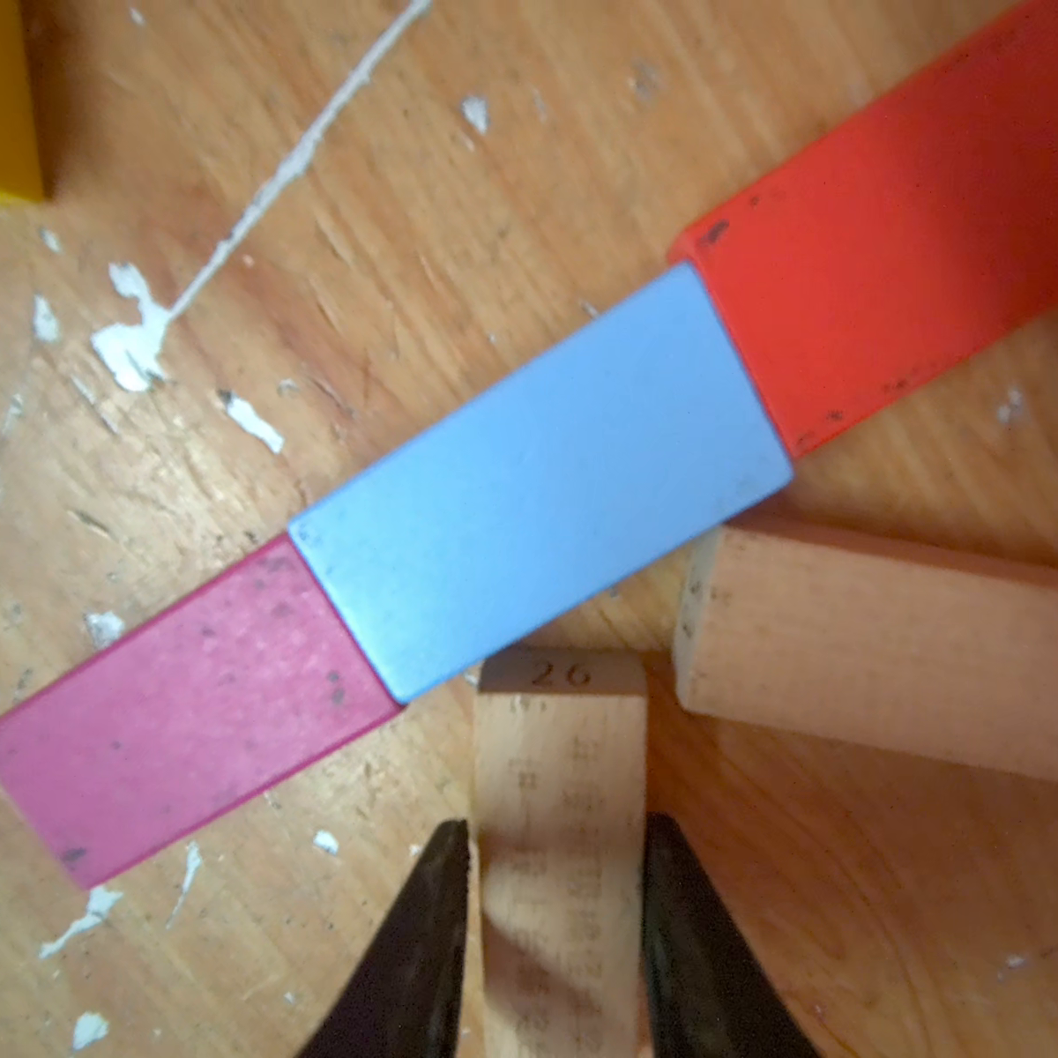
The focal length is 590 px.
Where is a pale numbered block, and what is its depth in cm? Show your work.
Pixel: (562, 751)
Edges: (472, 853), (642, 852)
Apparent size = sqrt((642 - 472)**2 + (853 - 852)**2) = 170 px
True size ~ 2.4 cm
Distance = focal length * true size / apparent size = 590 * 2.4 / 170 = 8.3 cm
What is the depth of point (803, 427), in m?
0.073
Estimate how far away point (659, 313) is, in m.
0.071
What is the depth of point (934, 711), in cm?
8.0
